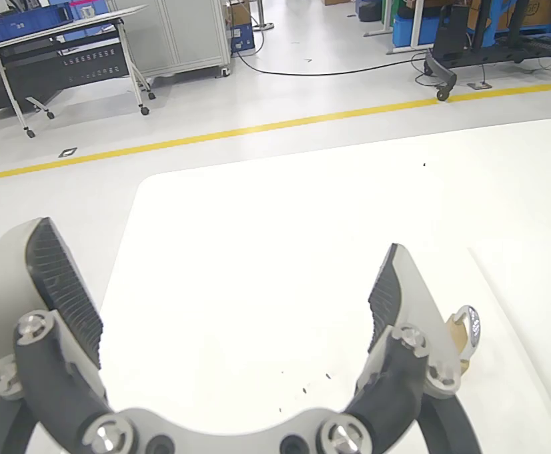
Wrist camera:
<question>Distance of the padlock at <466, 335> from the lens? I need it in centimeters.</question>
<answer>25.6 centimeters</answer>
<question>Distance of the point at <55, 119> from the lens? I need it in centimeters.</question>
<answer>266.8 centimeters</answer>
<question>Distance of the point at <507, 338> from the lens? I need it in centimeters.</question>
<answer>28.9 centimeters</answer>
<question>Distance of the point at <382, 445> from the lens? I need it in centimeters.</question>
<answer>6.6 centimeters</answer>
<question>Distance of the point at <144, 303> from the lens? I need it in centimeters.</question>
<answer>33.8 centimeters</answer>
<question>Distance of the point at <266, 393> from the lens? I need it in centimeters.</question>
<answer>26.7 centimeters</answer>
